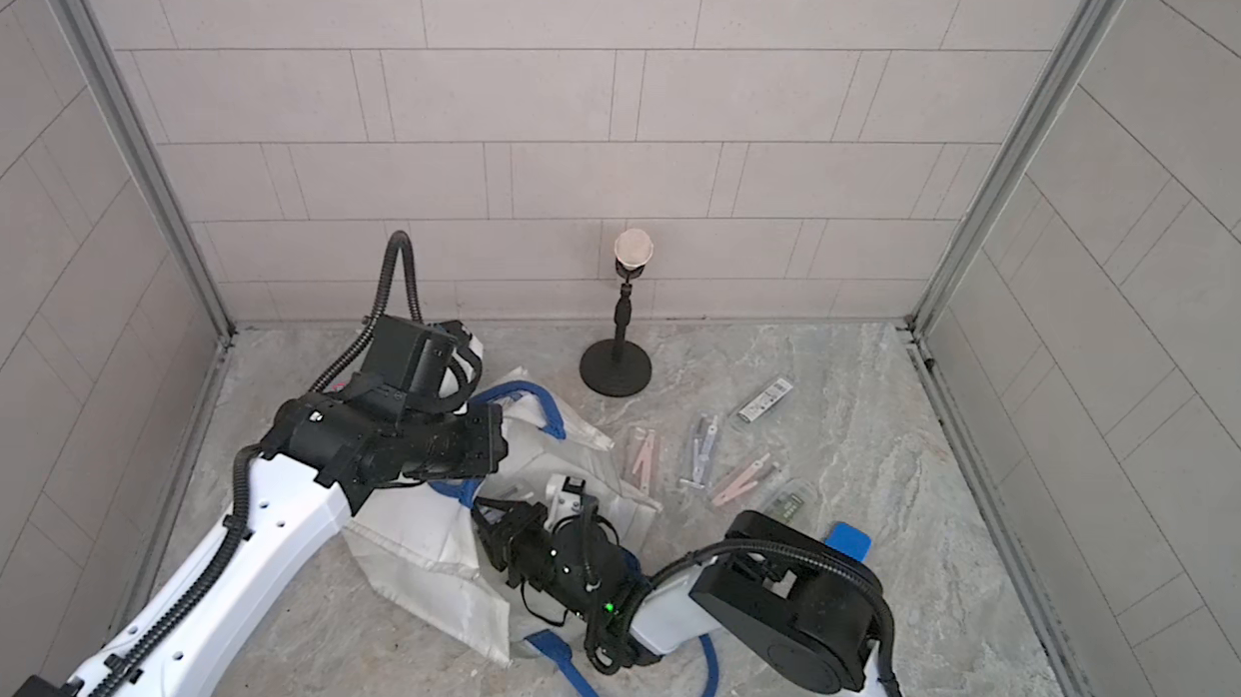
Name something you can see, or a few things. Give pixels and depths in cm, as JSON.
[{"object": "pink compass in clear case", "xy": [737, 486], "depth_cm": 101.6}, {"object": "black stand with pink ball", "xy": [619, 365], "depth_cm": 115.2}]
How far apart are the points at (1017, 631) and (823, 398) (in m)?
0.392
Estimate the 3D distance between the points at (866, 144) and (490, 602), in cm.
79.1
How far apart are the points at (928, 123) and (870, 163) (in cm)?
8.4
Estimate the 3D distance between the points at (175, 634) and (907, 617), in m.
0.829
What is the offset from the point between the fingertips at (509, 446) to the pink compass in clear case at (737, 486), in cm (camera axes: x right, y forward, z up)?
30.3, 25.7, -7.7
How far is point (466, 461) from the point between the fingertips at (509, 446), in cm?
10.1
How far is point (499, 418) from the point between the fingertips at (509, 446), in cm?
10.1
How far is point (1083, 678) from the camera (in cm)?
89.9
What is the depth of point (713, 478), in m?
1.029
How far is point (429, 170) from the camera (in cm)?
104.6
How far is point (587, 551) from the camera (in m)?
0.731
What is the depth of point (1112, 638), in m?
0.850
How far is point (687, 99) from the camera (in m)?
0.963
